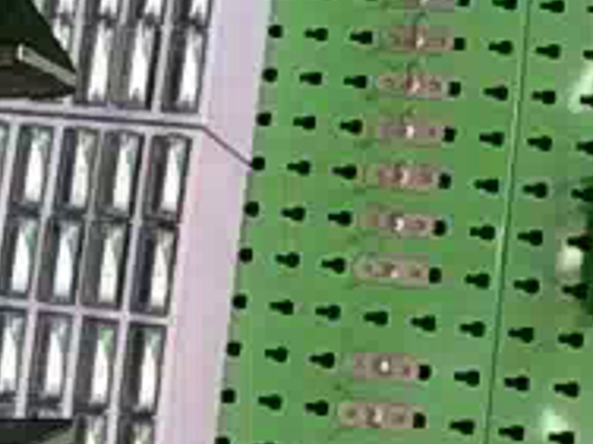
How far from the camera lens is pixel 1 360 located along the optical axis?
603mm

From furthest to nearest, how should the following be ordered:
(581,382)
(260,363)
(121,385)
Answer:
(260,363) → (581,382) → (121,385)

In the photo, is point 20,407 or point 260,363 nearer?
point 20,407

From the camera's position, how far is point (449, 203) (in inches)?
27.43

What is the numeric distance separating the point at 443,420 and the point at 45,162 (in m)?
0.444

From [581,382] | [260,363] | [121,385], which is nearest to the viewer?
[121,385]

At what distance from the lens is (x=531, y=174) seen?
0.685 meters

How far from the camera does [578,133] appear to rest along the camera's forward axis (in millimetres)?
681

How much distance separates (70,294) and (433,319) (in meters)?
0.351

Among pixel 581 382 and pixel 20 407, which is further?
pixel 581 382

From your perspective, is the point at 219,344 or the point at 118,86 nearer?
the point at 118,86

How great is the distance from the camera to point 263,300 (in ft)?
2.369

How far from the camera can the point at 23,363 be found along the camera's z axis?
0.598 meters

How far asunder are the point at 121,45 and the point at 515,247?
41.9 centimetres

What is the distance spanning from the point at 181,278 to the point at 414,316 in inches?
9.67

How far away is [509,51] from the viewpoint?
718 millimetres

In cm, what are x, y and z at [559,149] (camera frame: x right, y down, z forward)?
(27.2, -7.5, 68.2)

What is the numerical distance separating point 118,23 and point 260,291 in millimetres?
291

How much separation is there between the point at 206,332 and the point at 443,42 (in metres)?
0.388

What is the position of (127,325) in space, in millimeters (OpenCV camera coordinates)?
(-139, 88, 584)

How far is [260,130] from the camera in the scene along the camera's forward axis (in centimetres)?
74.9

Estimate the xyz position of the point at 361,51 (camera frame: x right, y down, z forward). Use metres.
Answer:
(0.071, -0.183, 0.740)

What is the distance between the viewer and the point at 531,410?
2.136 ft
